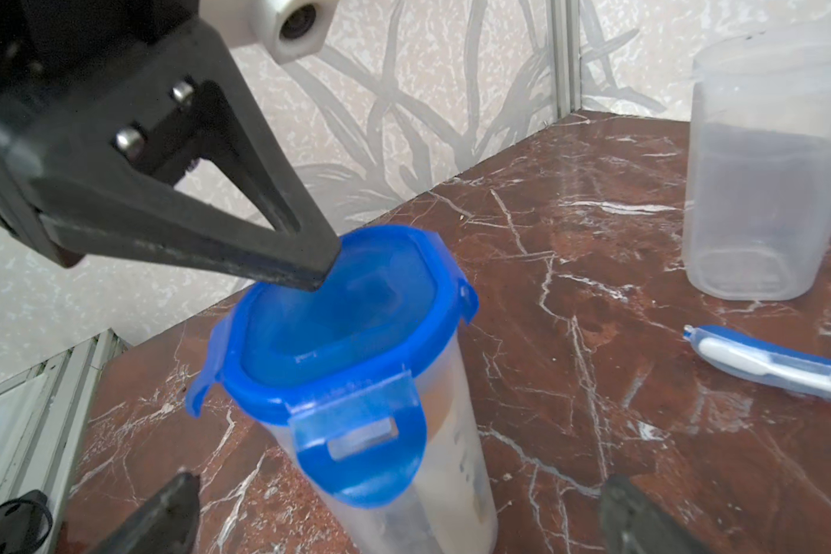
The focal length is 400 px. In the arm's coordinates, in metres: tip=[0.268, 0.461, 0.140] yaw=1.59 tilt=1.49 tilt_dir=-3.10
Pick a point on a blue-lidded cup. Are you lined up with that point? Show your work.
Blue-lidded cup: at (362, 397)
Going straight down, the gripper lands at: (403, 501)
Error right in the picture: about -0.006 m
Error up in the picture: about 0.016 m
Picture right, in the arm's axes = (cos(yaw), sin(yaw)) = (cos(1.59), sin(1.59)) = (-0.019, 1.000)
Picture up, in the arm's axes = (-sin(yaw), cos(yaw)) = (-1.000, -0.019)
Move = error right * picture right + error up * picture up = -0.006 * (-0.019, 1.000) + 0.016 * (-1.000, -0.019) = (-0.016, -0.006) m
New position = tip + move = (0.268, 0.461) + (-0.016, -0.006) = (0.252, 0.455) m
Length of the move = sqrt((-0.016)^2 + (-0.006)^2) = 0.017 m
Lined up (within 0.02 m)? 0.017 < 0.02, so yes
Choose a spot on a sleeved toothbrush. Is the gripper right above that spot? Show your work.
Sleeved toothbrush: at (822, 386)
Going straight down, the gripper lands at: (403, 501)
Error right in the picture: about 0.186 m
Error up in the picture: about 0.087 m
Picture right, in the arm's axes = (cos(yaw), sin(yaw)) = (cos(1.59), sin(1.59)) = (-0.019, 1.000)
Picture up, in the arm's axes = (-sin(yaw), cos(yaw)) = (-1.000, -0.019)
Move = error right * picture right + error up * picture up = 0.186 * (-0.019, 1.000) + 0.087 * (-1.000, -0.019) = (-0.091, 0.184) m
New position = tip + move = (0.268, 0.461) + (-0.091, 0.184) = (0.177, 0.645) m
Length of the move = sqrt((-0.091)^2 + 0.184^2) = 0.205 m
Lined up (within 0.02 m)? 0.205 >= 0.02, so no
